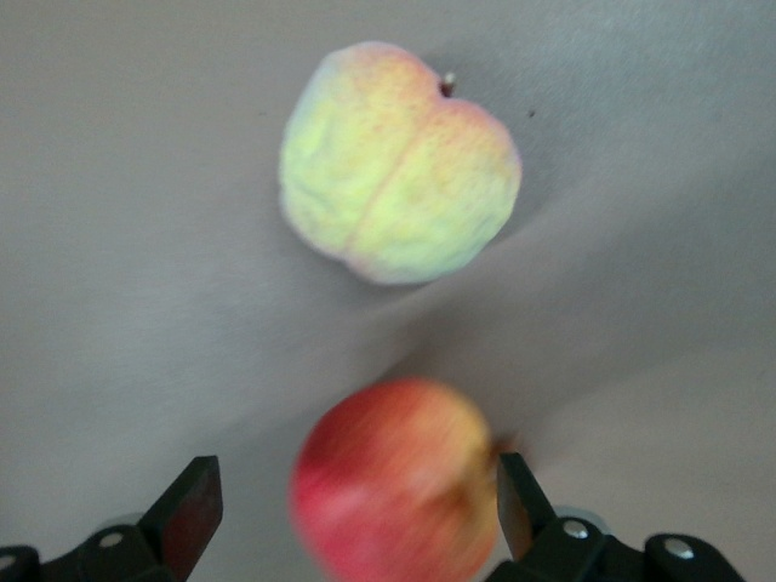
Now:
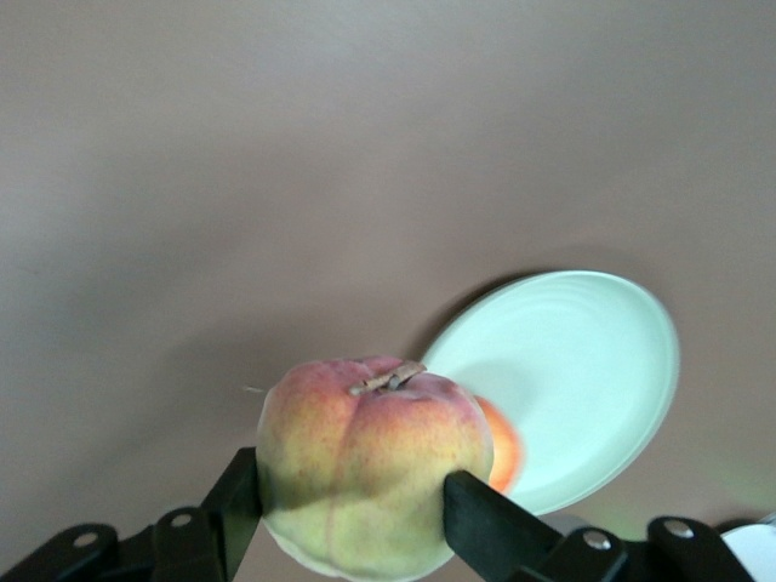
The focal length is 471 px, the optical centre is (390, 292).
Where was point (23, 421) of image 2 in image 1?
[464, 360]
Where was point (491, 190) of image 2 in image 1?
out of view
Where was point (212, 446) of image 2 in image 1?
[723, 449]
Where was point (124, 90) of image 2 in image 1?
out of view
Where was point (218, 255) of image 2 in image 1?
out of view
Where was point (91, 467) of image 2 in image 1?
[531, 455]
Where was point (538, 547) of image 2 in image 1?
on the gripper
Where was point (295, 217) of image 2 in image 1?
out of view
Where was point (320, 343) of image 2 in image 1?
out of view
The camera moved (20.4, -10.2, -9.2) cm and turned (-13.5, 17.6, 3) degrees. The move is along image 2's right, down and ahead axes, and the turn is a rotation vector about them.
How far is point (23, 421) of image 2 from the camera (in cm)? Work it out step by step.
Match in image 1: (464, 360)
Lens distortion: small
With the camera's turn undone = (464, 360) rotated by (13.5, -17.6, -3) degrees = (318, 247)
Shift in x = 318 − 23 = 295 px
Pixels from centre = 318 − 390 = -72 px
Depth = (focal length × move right − pixels from centre × move ahead) ÷ shift = (471 × 20.4 − (-72) × (-9.2)) ÷ 295 = (9608.4 − 662.4) ÷ 295 = 8946 ÷ 295 = 30.3 cm
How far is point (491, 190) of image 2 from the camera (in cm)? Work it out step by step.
Match in image 1: out of view, so can't triangulate
Estimated depth ≈ 30.7 cm
